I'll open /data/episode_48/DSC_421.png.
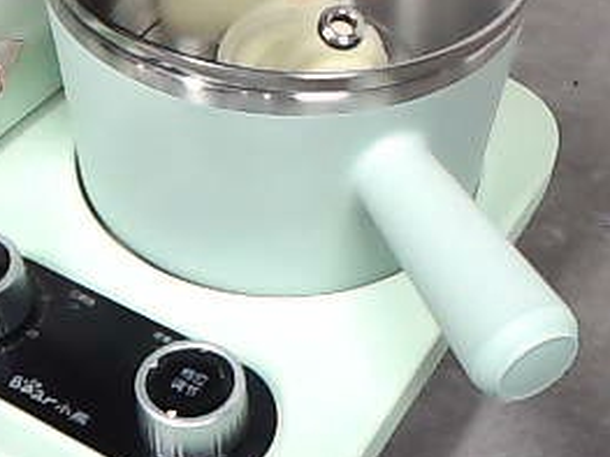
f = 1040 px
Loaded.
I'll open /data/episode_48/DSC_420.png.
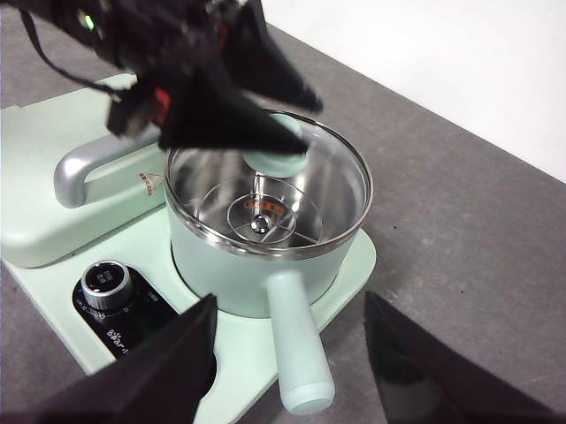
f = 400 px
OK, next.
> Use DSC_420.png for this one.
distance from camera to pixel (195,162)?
13.1 inches.
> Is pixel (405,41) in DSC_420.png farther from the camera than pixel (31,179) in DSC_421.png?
Yes.
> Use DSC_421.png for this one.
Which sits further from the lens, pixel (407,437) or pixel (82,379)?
Pixel (407,437).
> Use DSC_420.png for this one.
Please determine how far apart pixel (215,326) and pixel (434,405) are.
2.6 inches.
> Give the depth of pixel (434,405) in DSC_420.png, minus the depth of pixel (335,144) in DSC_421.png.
-9.1 inches.
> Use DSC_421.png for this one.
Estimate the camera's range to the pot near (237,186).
12.6 inches.
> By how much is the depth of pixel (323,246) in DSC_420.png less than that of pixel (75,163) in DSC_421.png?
5.2 inches.
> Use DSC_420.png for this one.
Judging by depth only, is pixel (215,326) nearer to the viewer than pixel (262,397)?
Yes.
